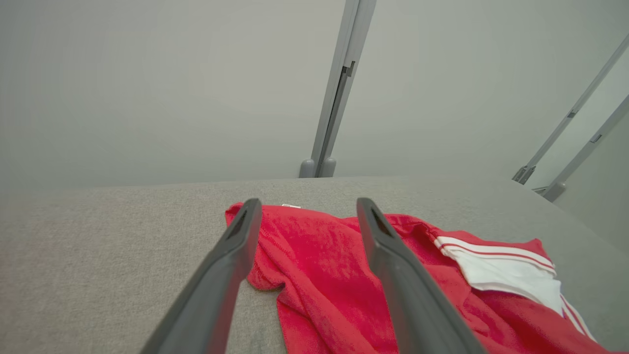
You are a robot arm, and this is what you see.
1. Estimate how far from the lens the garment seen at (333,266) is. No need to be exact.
It's roughly 22 cm from the lens.
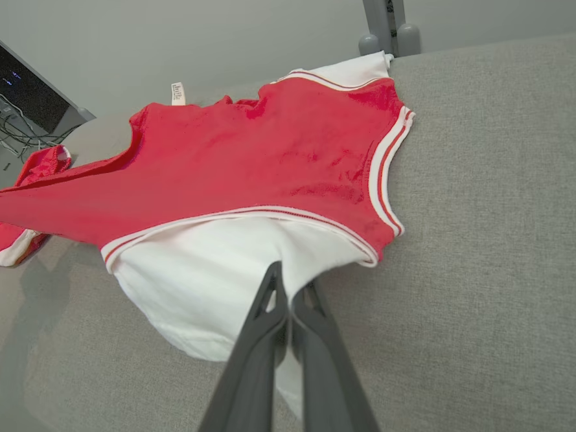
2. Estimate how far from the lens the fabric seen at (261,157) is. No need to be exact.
It's roughly 33 cm from the lens.
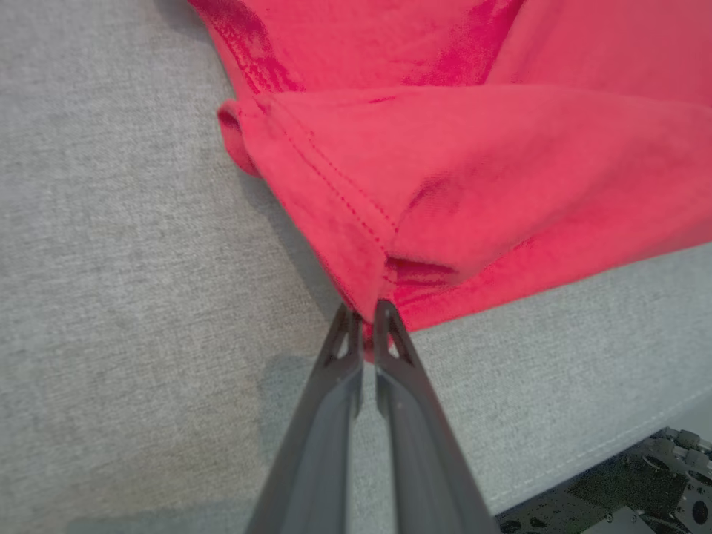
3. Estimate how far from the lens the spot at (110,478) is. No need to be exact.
It's roughly 11 cm from the lens.
